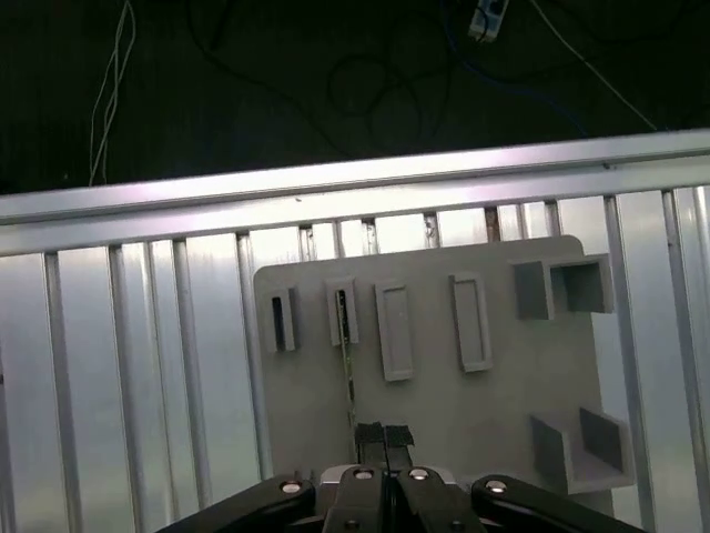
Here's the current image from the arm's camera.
Q: Work out how far the grey tray at (489,433) is from pixel (42,237).
A) 0.459 meters
B) 0.304 meters
A: B
Q: Work out how far pixel (52,224) is from pixel (20,347).
A) 0.128 meters
B) 0.079 meters
A: B
Q: Work out how far pixel (430,308) is from pixel (551,242).
A) 0.048 meters
B) 0.088 meters
A: B
Q: Work out how far pixel (555,356) is from pixel (101,90).
A) 0.442 meters
B) 0.265 meters
C) 1.230 meters
D) 0.737 meters
A: C
Q: Which of these is closer to the viewer: pixel (20,347) or pixel (101,90)?
A) pixel (101,90)
B) pixel (20,347)
A: B
Q: I'd like the distance from the camera to the grey tray at (489,433).
A) 0.270 meters
B) 0.127 meters
A: A
